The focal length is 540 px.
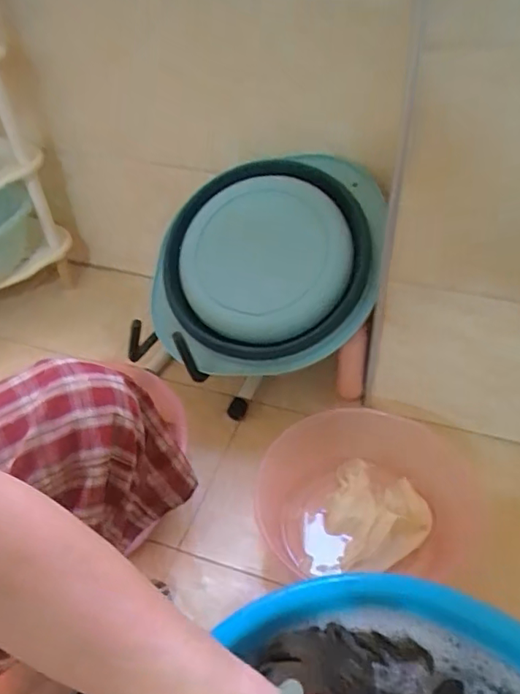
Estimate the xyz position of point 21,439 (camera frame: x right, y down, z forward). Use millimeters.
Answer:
(-180, 70, 411)

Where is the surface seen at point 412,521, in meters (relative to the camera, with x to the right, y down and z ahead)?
(0.214, 0.245, 0.765)

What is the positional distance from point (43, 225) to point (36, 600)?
990 millimetres

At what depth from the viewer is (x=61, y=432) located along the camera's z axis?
1.369 ft

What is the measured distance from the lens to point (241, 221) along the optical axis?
944 mm

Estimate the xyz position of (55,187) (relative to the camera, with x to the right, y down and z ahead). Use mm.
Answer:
(-428, -335, 1142)

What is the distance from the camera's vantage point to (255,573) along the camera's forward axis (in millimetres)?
770

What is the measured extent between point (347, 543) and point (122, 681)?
0.504m

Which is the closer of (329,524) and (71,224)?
(329,524)

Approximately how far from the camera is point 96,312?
3.945 feet

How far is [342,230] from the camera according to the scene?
0.839m

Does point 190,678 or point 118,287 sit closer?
point 190,678

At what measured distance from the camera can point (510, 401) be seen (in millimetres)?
860

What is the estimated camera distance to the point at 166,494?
1.913ft

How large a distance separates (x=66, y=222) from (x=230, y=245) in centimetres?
44.9

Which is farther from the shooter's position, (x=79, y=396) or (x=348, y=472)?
(x=348, y=472)

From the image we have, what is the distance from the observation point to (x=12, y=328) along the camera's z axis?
45.28 inches

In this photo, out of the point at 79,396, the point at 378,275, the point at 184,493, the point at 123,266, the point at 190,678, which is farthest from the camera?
the point at 123,266

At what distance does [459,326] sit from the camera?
794 millimetres

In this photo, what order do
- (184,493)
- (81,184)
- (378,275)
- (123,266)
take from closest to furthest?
(184,493) → (378,275) → (81,184) → (123,266)

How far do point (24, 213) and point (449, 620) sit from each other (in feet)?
3.389

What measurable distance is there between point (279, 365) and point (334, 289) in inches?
6.34

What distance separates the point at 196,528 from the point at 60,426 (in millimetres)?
472
